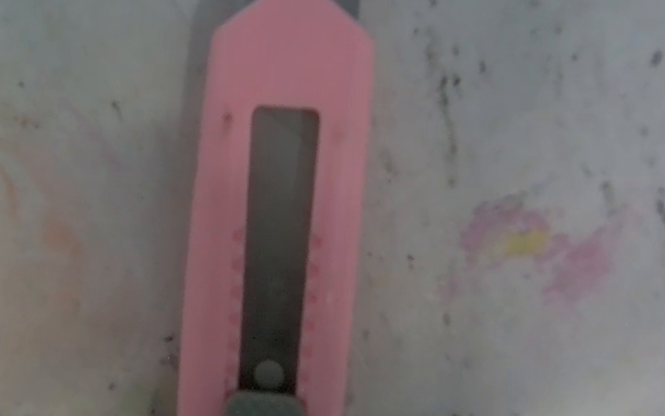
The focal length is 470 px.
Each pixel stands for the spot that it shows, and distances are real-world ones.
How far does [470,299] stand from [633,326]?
3.1 cm

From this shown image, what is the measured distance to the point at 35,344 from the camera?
3.21 inches

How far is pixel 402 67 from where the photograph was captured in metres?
0.082

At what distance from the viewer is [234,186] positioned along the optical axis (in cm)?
7.0

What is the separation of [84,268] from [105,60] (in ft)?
0.114

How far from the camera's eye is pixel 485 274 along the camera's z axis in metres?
0.093

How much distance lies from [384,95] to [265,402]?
2.00 inches

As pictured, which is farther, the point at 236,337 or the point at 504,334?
the point at 504,334

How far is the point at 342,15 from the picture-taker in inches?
2.76

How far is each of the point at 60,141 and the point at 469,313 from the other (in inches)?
3.12

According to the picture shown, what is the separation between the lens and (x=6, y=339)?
8.0cm

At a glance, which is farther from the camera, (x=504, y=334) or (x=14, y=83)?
(x=504, y=334)

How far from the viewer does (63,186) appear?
76mm

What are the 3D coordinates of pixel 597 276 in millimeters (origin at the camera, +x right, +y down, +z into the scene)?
(47, 12, 97)

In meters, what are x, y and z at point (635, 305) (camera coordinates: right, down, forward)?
(0.054, 0.017, 0.100)

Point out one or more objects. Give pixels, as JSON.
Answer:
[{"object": "knife", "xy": [281, 210]}]

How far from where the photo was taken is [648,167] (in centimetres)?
9.3
